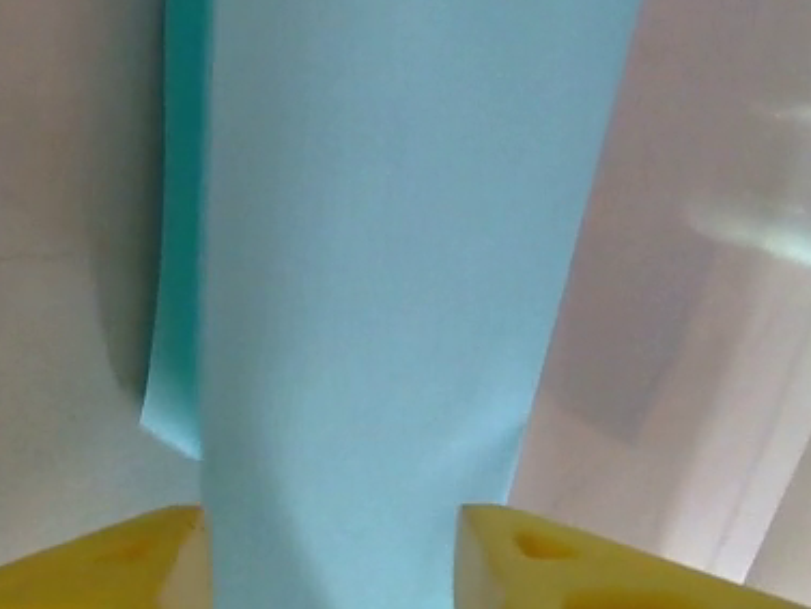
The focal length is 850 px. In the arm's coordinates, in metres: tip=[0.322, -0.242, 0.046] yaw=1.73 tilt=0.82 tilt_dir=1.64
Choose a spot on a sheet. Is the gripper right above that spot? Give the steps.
Sheet: at (424, 149)
Going straight down, the gripper lands at: (182, 438)
Error right in the image ≈ 0.048 m
Error up in the image ≈ 0.025 m
Image right, in the arm's axes = (cos(yaw), sin(yaw)) = (cos(1.73), sin(1.73)) = (-0.159, 0.987)
Image up, in the arm's axes = (-sin(yaw), cos(yaw)) = (-0.987, -0.159)
Move = error right × image right + error up × image up = 0.048 × (-0.159, 0.987) + 0.025 × (-0.987, -0.159) = (-0.032, 0.043) m
New position = tip + move = (0.322, -0.242) + (-0.032, 0.043) = (0.290, -0.199) m
Distance to move = √((-0.032)² + 0.043²) = 0.054 m
Lined up (within 0.02 m)? 0.054 ≥ 0.02, so no
